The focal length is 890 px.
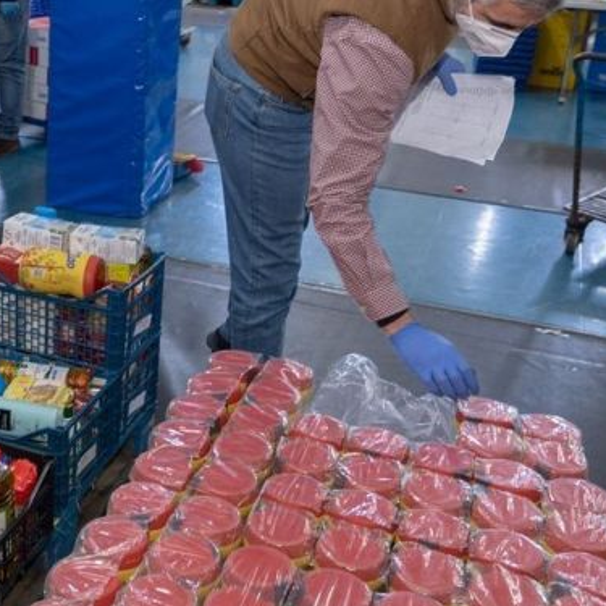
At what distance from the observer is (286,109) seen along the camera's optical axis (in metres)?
2.12

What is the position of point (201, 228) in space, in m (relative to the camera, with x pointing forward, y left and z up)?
(4.26, 0.49, 0.36)

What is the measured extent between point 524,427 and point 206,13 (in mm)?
9876

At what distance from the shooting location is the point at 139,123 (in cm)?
412

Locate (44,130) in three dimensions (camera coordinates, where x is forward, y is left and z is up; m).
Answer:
(5.55, 1.64, 1.09)

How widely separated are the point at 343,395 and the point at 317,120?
77 centimetres

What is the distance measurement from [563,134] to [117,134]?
139 inches

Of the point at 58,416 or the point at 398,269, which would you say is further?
the point at 398,269

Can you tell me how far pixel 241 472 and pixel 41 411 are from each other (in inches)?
24.3

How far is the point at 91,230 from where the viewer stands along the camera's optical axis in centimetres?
246

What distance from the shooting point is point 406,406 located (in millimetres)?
2269

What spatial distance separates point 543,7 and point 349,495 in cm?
97

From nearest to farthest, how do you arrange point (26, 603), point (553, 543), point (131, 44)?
point (553, 543), point (26, 603), point (131, 44)

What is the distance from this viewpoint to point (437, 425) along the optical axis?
2.21 m

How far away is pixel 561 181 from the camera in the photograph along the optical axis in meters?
5.36

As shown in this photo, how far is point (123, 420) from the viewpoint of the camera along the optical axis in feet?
7.96

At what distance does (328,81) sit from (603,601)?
3.40 ft

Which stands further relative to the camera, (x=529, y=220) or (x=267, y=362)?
(x=529, y=220)

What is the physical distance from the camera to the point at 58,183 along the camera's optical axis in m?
4.35

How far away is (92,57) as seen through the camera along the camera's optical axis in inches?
159

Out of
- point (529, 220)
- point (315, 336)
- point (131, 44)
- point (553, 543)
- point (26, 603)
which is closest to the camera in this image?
point (553, 543)

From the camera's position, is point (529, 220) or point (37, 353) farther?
point (529, 220)

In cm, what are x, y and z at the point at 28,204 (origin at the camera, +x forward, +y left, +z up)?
(440, 137, 49)
